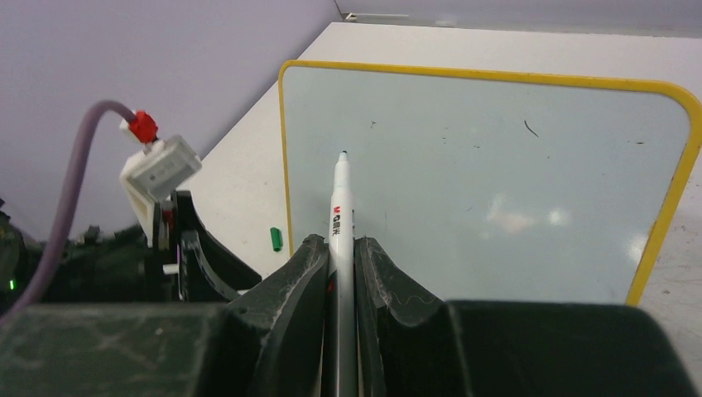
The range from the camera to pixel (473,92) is 0.247 metres.
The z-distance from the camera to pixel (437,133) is 0.275 metres.
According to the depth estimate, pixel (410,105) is 0.284 metres from the camera.
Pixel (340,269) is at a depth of 0.122 metres.
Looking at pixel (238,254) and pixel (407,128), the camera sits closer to pixel (407,128).
